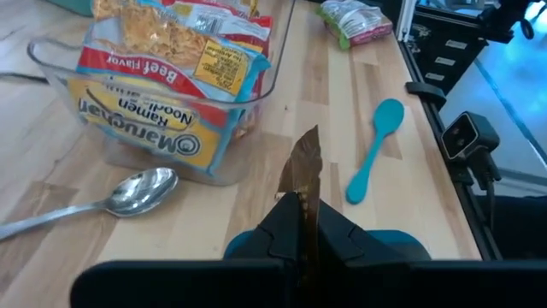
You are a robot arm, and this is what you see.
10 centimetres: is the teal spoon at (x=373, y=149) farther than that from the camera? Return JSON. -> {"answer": true}
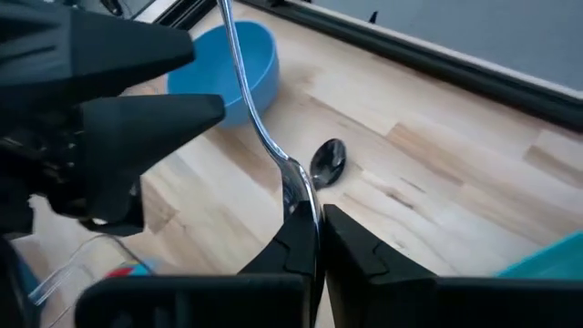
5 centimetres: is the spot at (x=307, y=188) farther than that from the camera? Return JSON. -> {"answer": true}
